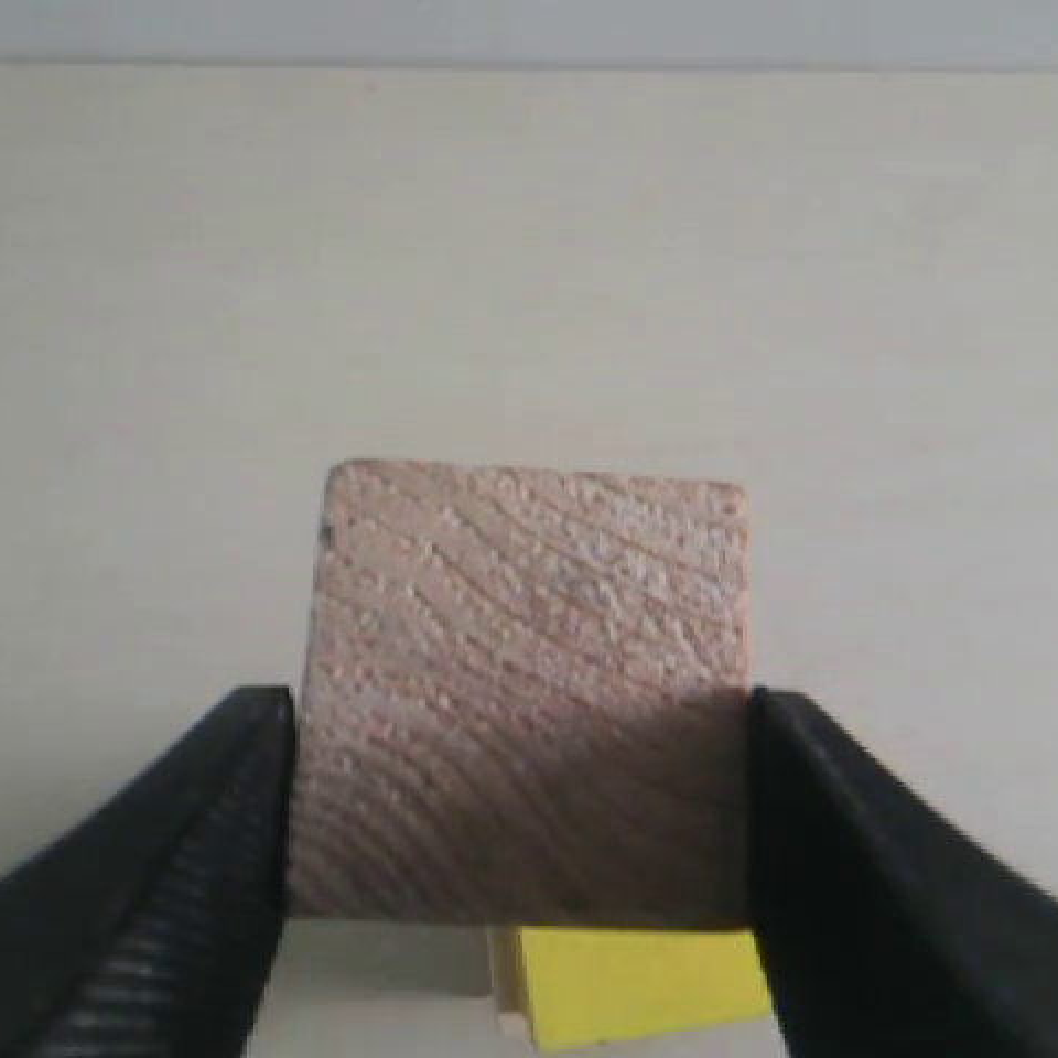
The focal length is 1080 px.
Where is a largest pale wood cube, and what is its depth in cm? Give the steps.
Location: (519, 739)
Edge pixels: (513, 922), (533, 471)
Span in pixels = √((533 - 513)² + (922 - 471)²) = 451 px
Real span ≈ 4.5 cm
Depth = focal length · real span / span in pixels = 1080 · 4.5 / 451 = 10.8 cm
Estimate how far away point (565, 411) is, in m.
0.478
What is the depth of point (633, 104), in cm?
53.5
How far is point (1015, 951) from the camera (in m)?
0.069
